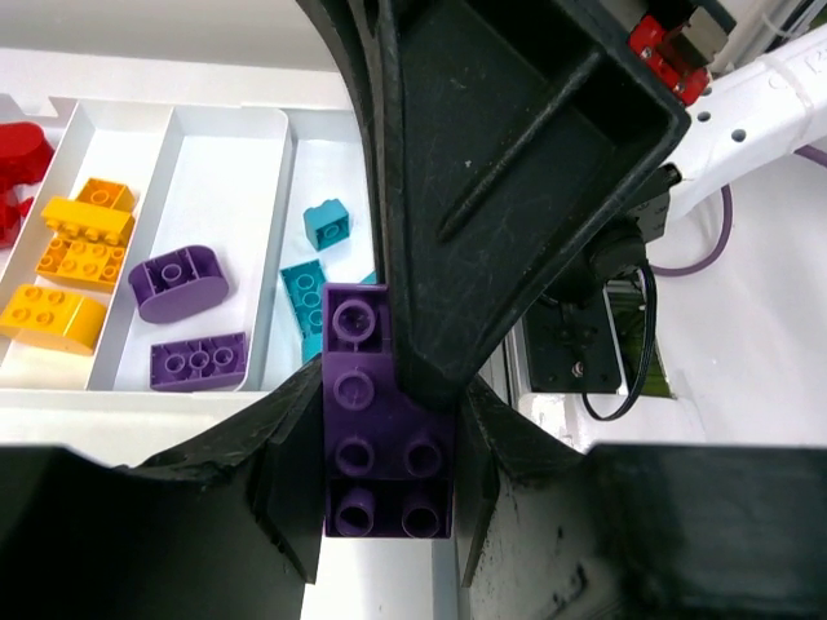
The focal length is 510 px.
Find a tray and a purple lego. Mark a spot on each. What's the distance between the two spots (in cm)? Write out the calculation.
Tray: at (278, 194), depth ≈ 42.2 cm
Purple lego: at (385, 433), depth ≈ 12.5 cm
Offset across the image ≈ 16.7 cm
Depth offset = 42.2 − 12.5 = 29.7 cm
Total distance = √(offset across the image² + depth offset²) = √(16.7² + 29.7²) = 34.1 cm
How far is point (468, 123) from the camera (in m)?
0.104
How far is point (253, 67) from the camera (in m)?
0.520
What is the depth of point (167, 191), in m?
0.432
